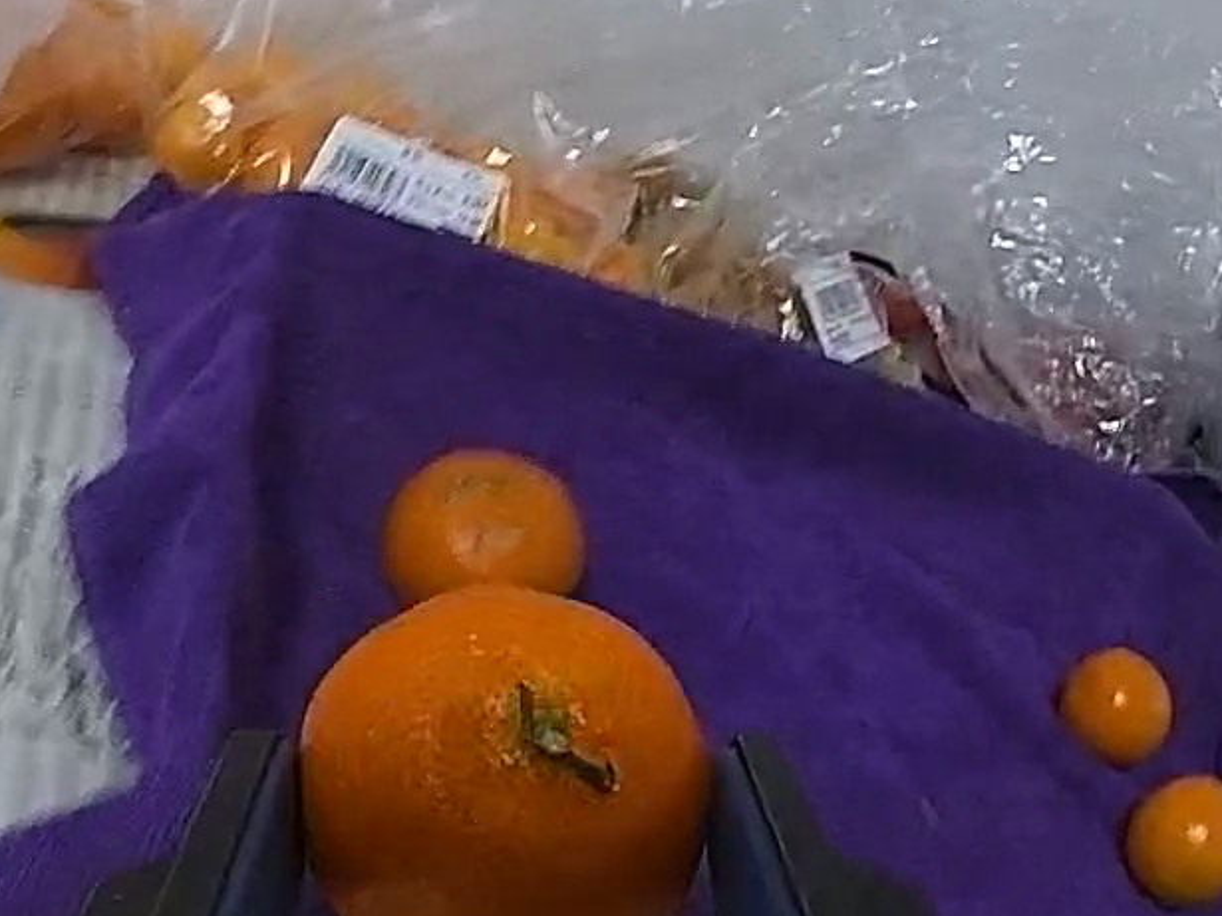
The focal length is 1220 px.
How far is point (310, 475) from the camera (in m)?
0.28
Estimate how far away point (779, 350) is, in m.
0.36
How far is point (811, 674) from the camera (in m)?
0.29
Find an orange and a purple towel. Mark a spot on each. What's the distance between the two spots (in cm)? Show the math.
Orange: pixel (507, 773), depth ≈ 10.3 cm
Purple towel: pixel (873, 577), depth ≈ 34.1 cm
Difference in the image plane ≈ 10.7 cm
Depth difference = 34.1 - 10.3 = 23.8 cm
Total distance = √(difference in the image plane² + depth difference²) = √(10.7² + 23.8²) = 26.1 cm
